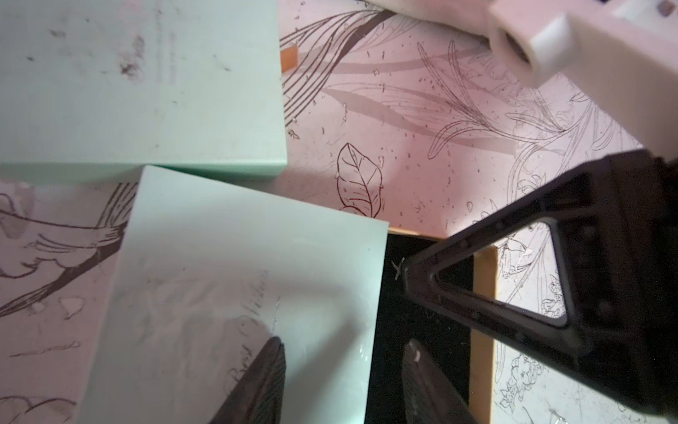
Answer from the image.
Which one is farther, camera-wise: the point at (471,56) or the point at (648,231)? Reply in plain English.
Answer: The farther one is the point at (471,56).
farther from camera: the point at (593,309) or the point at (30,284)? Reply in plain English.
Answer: Probably the point at (30,284).
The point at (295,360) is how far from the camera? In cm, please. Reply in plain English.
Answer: Close to 10.3 cm.
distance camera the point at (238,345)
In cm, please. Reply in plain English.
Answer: I'd estimate 9.6 cm.
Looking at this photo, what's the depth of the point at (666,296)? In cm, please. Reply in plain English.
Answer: I'd say 7.2 cm.
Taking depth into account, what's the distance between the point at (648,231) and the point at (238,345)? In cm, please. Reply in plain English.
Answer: Looks like 12.5 cm.
